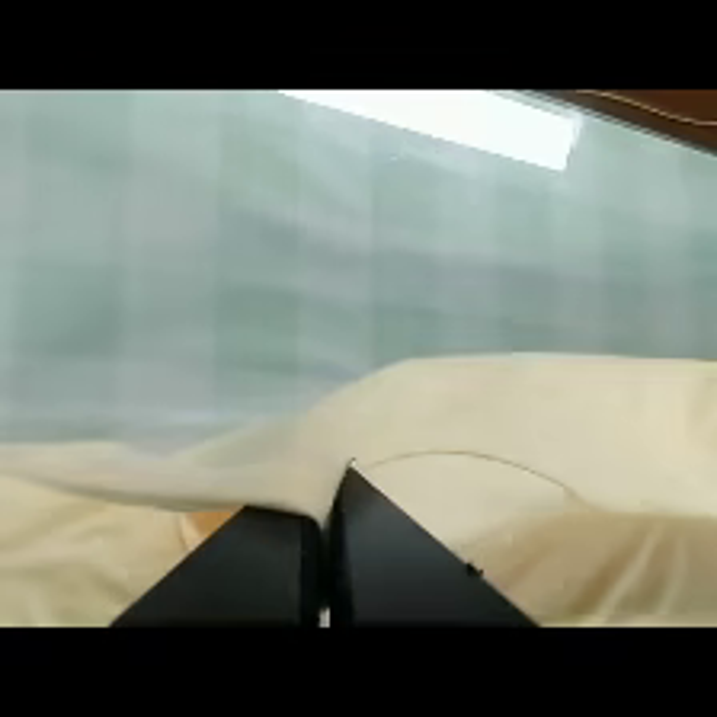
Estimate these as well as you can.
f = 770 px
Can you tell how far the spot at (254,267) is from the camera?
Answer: 0.336m
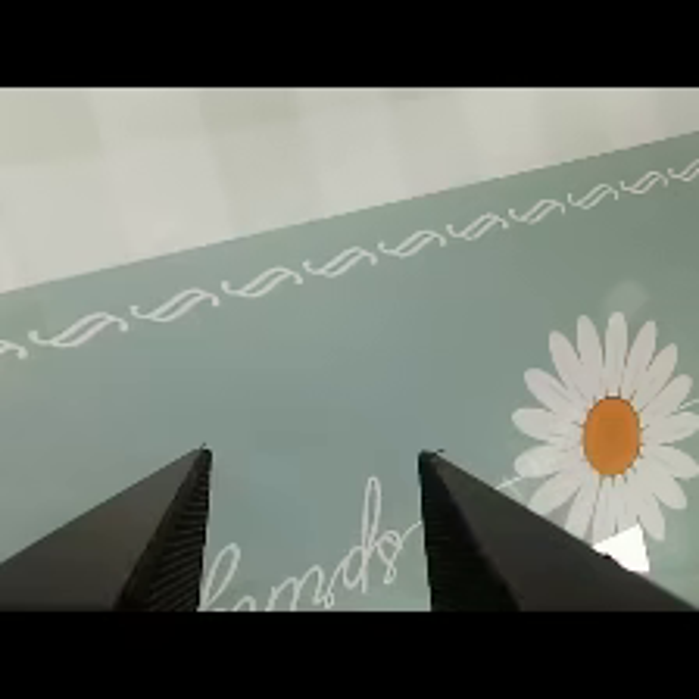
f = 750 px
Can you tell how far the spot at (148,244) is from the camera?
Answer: 0.269m
